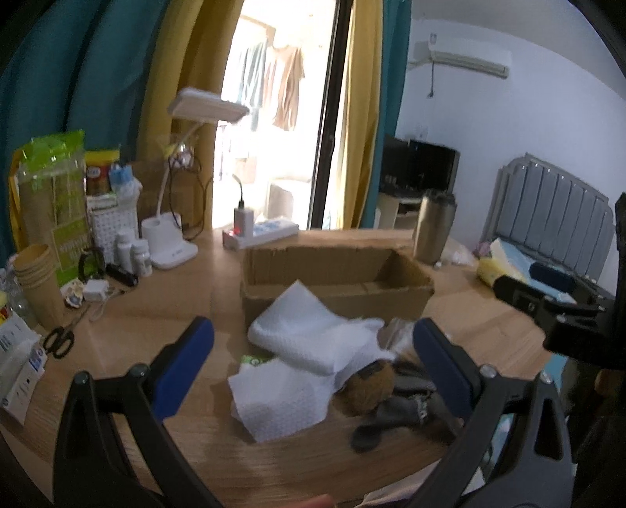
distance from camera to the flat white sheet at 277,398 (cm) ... 16.9
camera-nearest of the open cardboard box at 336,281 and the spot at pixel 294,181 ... open cardboard box at 336,281
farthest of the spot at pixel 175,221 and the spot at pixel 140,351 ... spot at pixel 175,221
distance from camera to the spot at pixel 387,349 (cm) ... 28.2
